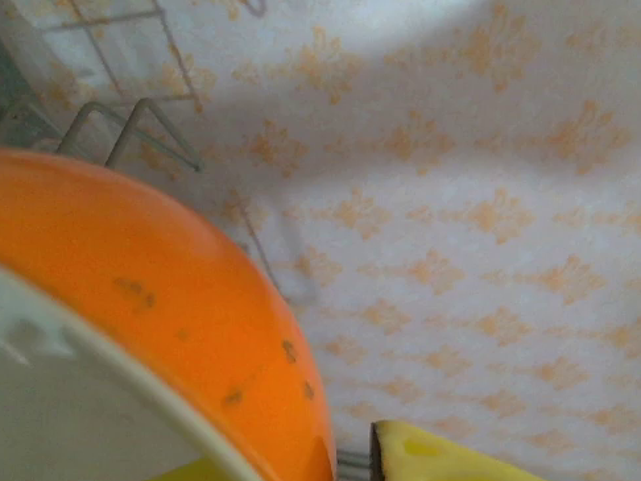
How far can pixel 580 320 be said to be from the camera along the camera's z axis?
481 millimetres

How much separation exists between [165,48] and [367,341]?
37.7 cm

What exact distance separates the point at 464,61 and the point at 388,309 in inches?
11.14

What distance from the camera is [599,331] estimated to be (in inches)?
18.91

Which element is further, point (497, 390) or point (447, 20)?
point (497, 390)

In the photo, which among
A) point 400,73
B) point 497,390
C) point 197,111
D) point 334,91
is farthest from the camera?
point 497,390

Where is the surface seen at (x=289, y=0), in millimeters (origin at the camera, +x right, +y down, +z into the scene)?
(-21, -166, 365)

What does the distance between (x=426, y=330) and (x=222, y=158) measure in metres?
0.279

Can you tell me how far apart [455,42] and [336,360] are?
16.66 inches

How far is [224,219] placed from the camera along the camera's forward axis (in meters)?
0.538

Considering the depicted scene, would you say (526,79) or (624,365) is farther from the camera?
(624,365)

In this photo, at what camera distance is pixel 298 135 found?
17.29 inches

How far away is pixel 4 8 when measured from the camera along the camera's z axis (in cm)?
43.6

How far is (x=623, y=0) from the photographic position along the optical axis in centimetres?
30.2

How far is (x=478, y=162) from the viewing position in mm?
404

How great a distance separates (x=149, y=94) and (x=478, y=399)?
494 mm

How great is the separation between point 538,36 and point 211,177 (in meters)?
0.307

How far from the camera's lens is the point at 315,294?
22.72 inches

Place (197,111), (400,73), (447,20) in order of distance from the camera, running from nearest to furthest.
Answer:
(447,20) → (400,73) → (197,111)

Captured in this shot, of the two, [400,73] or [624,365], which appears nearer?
[400,73]

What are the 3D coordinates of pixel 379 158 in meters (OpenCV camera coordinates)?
(0.049, -0.067, 0.430)

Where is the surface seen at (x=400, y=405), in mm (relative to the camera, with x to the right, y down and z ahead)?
(106, 219, 679)

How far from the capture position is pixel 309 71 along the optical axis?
397 mm
